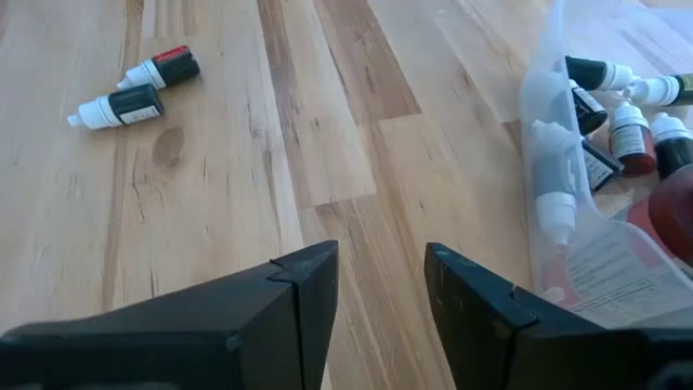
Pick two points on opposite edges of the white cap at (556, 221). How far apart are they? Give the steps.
True size ≈ 2.4 cm
Edges: (556, 192), (556, 244)
Size in the image = 244 − 192 = 52 px
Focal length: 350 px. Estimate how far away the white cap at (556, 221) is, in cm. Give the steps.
Distance from the camera = focal length × true size ÷ size in the image = 350 × 2.4 ÷ 52 = 16.2 cm
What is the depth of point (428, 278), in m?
0.103
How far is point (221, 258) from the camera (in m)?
0.166
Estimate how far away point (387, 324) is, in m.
0.151
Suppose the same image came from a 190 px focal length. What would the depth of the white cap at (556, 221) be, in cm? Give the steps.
Distance from the camera = focal length × true size ÷ size in the image = 190 × 2.4 ÷ 52 = 8.8 cm
